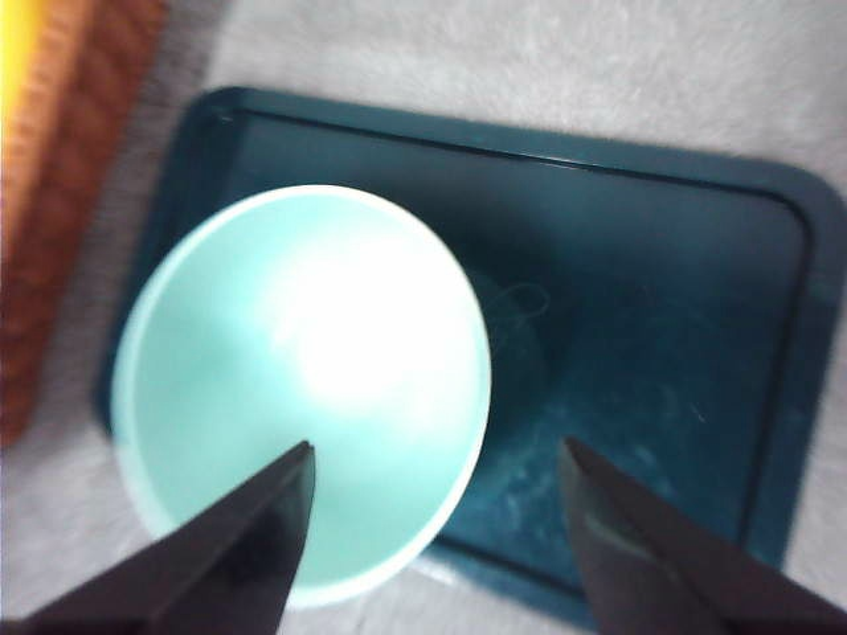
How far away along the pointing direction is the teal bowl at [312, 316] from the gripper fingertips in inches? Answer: 4.6
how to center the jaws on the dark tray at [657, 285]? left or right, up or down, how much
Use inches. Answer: right: 3.0 and up: 0.3
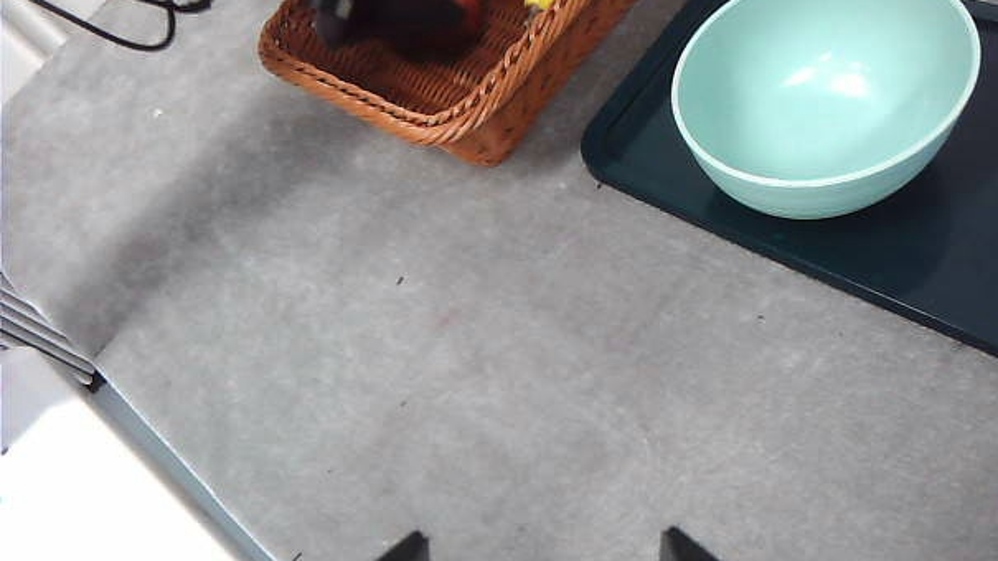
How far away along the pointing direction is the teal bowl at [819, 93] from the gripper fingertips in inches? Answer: 11.5
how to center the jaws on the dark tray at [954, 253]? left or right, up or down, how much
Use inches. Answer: right: 6.9 and up: 0.2
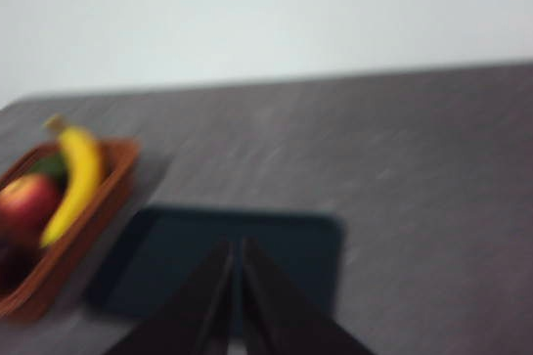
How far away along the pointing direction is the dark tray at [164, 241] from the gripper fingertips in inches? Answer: 13.8
